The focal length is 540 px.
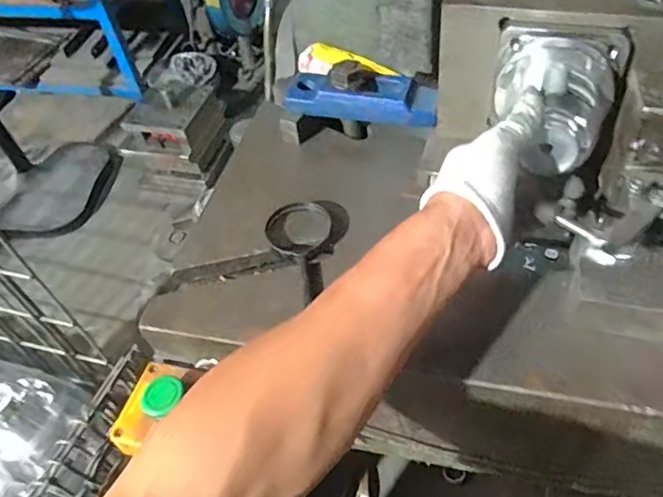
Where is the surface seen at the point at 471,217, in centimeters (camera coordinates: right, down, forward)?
(9.1, -2.0, 34.7)

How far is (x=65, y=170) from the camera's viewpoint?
1722 mm

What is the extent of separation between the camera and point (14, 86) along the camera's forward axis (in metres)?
1.956

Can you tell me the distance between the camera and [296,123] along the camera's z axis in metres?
0.582

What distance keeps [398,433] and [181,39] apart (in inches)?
72.12

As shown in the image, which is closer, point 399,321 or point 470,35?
point 399,321

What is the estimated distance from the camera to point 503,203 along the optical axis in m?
0.353

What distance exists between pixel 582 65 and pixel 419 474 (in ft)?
2.939

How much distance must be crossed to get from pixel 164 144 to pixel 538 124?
4.407 feet

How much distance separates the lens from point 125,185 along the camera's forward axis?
1718 millimetres

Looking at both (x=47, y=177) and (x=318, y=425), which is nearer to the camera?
(x=318, y=425)

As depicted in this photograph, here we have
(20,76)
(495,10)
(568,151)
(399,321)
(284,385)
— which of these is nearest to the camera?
(284,385)

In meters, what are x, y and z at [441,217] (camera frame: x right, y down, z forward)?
(0.070, -0.020, 0.339)

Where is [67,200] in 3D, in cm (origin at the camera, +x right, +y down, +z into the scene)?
(-77.8, -14.3, 167.4)

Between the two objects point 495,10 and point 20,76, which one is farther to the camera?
point 20,76

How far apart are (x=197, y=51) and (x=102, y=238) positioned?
2.328 ft

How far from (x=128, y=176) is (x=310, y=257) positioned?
1413mm

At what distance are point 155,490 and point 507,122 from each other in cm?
30.3

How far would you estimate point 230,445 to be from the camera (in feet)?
0.892

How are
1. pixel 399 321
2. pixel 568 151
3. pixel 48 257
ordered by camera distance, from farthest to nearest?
1. pixel 48 257
2. pixel 568 151
3. pixel 399 321

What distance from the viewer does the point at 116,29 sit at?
164.8 centimetres

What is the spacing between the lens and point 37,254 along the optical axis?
1.555 metres

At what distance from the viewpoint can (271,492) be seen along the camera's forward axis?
0.925ft
